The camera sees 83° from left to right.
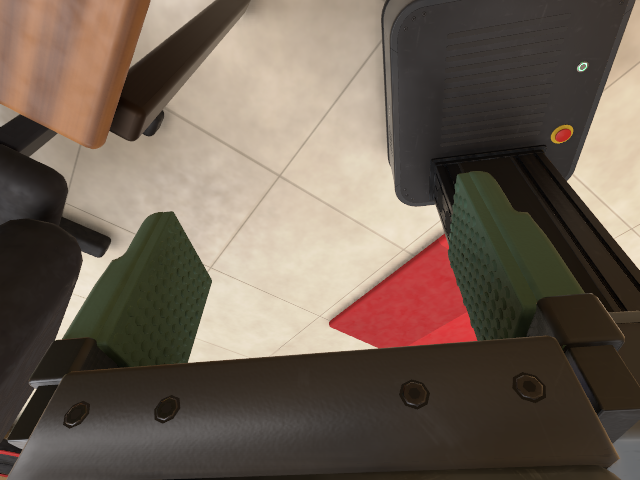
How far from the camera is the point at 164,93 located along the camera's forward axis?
45.0cm

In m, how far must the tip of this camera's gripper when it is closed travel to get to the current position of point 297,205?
1.226

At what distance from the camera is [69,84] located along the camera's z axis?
34.9cm

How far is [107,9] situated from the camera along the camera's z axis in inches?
11.97

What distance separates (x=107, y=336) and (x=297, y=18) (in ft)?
3.388

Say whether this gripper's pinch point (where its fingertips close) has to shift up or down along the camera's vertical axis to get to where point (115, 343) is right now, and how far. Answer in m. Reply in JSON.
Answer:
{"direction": "down", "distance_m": 0.028}

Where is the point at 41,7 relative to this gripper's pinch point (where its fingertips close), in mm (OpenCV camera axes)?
(-235, -195, 173)

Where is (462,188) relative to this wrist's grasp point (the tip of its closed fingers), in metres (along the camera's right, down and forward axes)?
(0.044, -0.013, -0.023)

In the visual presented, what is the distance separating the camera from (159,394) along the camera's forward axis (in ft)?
0.218

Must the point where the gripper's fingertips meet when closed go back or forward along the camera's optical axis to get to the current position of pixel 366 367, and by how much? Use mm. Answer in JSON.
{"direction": "back", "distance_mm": 68}

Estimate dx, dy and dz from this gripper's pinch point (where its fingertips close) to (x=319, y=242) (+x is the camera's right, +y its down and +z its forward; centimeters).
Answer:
(-0.1, 1.2, 134.4)

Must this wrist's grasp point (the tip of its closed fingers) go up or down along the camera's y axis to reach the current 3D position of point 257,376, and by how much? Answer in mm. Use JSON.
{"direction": "down", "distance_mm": 27}

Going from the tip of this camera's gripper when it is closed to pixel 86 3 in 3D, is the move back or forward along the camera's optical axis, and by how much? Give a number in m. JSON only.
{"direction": "forward", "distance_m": 0.170}

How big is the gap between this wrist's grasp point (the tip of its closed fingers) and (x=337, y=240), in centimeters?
133.4

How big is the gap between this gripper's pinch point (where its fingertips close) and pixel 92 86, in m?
0.343

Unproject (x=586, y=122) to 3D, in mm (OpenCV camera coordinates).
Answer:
(618, -273, 834)

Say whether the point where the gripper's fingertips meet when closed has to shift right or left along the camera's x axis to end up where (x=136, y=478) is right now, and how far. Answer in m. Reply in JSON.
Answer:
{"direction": "left", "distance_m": 0.028}

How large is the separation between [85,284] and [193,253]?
6.328ft

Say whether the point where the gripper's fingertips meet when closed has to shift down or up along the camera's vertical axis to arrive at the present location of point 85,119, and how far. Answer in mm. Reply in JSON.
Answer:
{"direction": "up", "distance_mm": 123}

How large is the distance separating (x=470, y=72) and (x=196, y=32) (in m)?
0.554
